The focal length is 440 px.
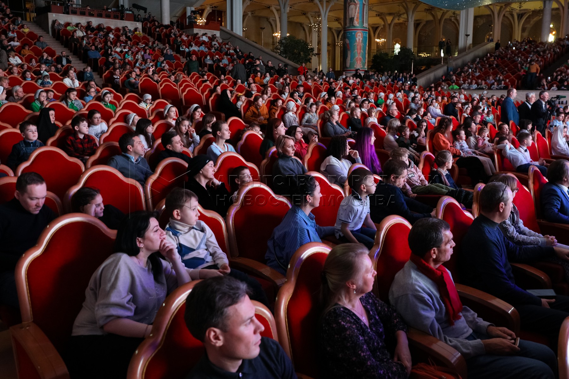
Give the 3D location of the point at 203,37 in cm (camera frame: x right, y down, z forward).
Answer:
(-270, -507, 1477)

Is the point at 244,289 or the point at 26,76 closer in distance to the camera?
the point at 244,289

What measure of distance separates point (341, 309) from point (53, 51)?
35.5ft

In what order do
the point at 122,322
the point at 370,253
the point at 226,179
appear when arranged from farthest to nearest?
the point at 226,179 → the point at 370,253 → the point at 122,322

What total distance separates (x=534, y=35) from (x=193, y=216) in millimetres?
28763

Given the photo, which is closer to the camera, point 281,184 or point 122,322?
point 122,322

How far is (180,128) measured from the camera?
13.4ft

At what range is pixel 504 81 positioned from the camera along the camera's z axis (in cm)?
1444

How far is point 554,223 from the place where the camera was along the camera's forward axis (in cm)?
286

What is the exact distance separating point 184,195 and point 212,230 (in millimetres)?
331

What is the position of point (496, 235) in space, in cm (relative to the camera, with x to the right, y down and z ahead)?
(100, 22, 210)

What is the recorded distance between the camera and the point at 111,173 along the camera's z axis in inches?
98.6

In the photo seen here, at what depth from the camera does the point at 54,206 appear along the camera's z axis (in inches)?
88.4

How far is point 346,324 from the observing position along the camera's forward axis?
1361 mm

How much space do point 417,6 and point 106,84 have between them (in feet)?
67.9

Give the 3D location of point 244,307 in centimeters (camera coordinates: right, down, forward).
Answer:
(-10, 28, 106)

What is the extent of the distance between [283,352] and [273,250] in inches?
38.6

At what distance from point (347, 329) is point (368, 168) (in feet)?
9.70

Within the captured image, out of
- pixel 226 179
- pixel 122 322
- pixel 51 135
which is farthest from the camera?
pixel 51 135

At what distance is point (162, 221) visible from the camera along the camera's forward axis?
2172mm

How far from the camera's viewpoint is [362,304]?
5.09 feet

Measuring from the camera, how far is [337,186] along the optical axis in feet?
9.48

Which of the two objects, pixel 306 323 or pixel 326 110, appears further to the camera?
pixel 326 110
